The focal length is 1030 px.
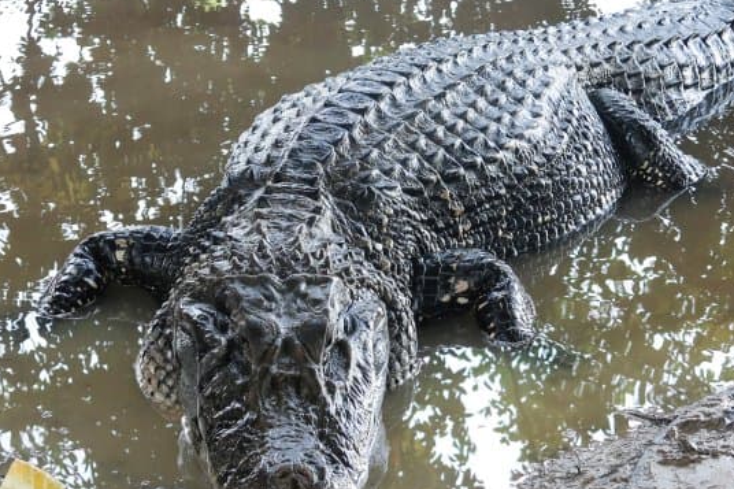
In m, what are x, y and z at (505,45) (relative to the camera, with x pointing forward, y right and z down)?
(5.61, 0.76, -1.08)

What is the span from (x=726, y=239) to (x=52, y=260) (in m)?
3.14

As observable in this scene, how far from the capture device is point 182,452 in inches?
136

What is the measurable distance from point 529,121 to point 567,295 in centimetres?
94

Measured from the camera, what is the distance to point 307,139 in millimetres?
4362

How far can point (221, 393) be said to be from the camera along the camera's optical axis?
2.97 m

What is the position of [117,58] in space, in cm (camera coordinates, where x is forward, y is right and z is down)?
(725, -174, -130)

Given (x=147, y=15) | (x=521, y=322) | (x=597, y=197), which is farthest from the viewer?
(x=147, y=15)

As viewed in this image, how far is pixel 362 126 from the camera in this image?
4.49m

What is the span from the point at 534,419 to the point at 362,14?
503cm

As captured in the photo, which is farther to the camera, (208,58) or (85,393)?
(208,58)

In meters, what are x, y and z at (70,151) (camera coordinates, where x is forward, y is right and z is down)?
(5.82, -1.65, -0.52)

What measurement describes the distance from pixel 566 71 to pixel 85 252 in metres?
2.67

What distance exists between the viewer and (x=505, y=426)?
11.8 feet

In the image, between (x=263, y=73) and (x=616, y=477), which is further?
(x=263, y=73)

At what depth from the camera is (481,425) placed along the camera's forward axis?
11.9 ft

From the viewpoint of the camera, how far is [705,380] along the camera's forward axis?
3749 millimetres

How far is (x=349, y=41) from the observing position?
7.47 m

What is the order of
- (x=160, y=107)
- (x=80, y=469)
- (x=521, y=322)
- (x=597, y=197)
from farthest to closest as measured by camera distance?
(x=160, y=107), (x=597, y=197), (x=521, y=322), (x=80, y=469)

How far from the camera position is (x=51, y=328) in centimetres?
426

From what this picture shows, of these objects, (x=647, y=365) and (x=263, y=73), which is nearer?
(x=647, y=365)

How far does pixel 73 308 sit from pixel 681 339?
2493 mm

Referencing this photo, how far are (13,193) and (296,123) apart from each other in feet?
5.66
